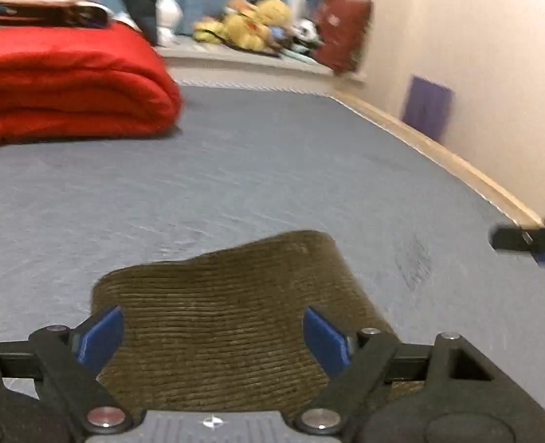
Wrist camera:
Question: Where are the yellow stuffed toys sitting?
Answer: On the white ledge at the back

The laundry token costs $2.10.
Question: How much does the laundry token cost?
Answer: $2.10

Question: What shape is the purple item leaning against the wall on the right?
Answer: It is flat and roughly rectangular.

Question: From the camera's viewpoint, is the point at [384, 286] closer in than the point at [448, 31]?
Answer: yes

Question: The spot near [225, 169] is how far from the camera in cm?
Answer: 60 cm, roughly.

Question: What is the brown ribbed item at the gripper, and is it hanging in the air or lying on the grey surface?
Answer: It is a piece of brown ribbed fabric that appears to be lying on the grey surface between the gripper's fingers.

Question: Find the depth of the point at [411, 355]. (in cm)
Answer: That's 9 cm.

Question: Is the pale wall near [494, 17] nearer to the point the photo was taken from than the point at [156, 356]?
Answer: no

